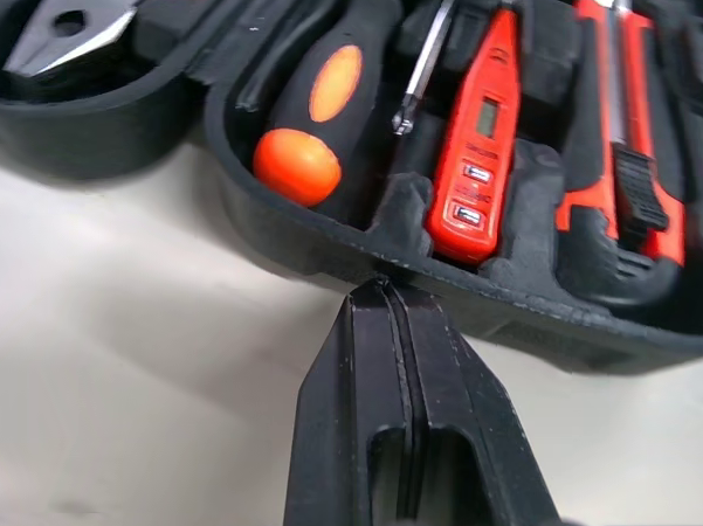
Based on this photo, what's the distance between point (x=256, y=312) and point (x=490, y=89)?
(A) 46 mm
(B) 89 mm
B

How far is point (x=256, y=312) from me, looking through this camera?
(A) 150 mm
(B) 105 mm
B

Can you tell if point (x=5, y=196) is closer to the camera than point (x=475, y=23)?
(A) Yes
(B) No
A

